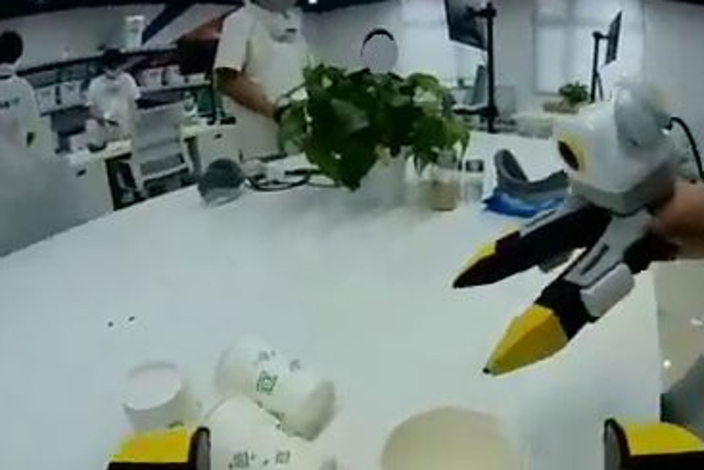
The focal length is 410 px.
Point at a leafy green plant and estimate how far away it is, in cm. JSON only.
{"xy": [350, 119], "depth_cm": 72.9}
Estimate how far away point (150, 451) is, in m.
0.08
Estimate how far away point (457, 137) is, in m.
0.84
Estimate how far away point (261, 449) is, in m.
0.22
